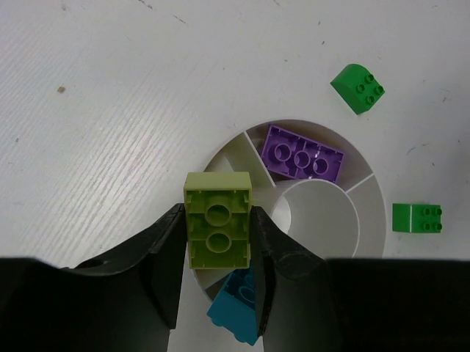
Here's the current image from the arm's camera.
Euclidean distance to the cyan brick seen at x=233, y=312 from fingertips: 5.8 centimetres.
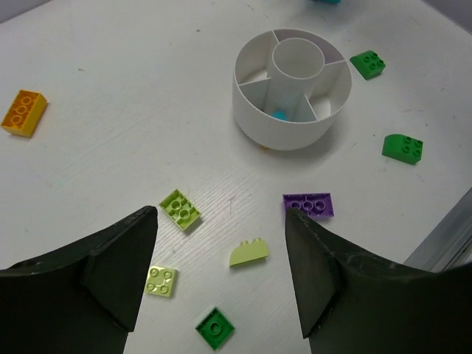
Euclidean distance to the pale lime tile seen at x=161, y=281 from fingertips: 22.4 centimetres.
